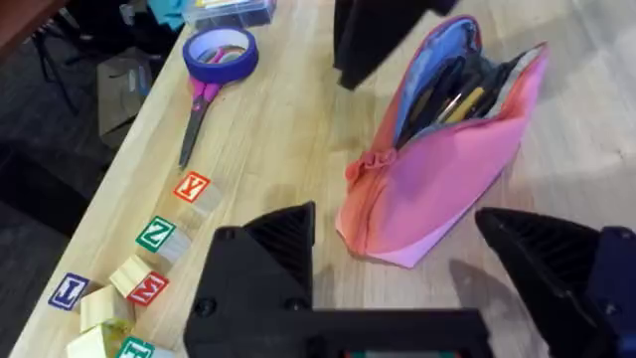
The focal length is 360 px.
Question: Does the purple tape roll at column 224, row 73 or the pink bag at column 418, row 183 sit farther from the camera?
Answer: the purple tape roll

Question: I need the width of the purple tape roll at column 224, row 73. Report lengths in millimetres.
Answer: 91 mm

